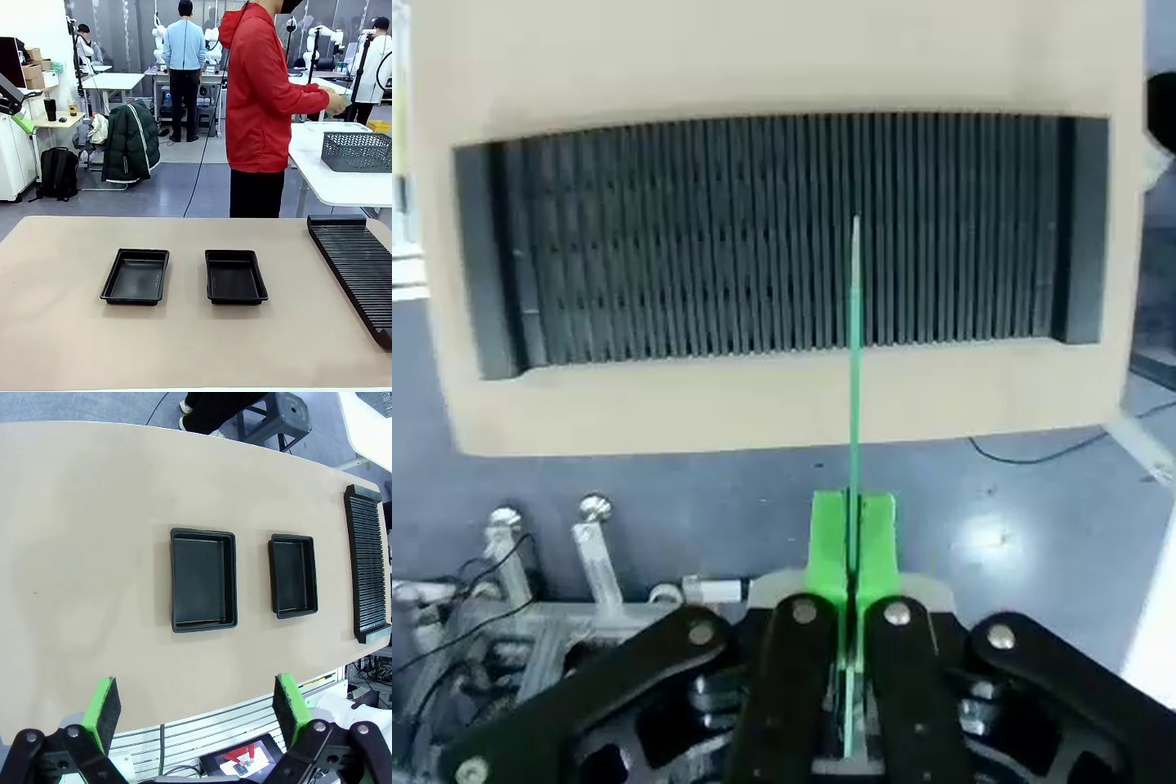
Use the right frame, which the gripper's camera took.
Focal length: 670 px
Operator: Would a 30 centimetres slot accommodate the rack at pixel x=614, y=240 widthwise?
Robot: Yes.
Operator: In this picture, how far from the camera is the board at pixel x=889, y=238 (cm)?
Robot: About 49.2 centimetres.
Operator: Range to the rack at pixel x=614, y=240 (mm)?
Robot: Estimated at 472 millimetres.
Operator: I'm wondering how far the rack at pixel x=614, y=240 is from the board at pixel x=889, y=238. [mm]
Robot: The distance is about 202 millimetres.
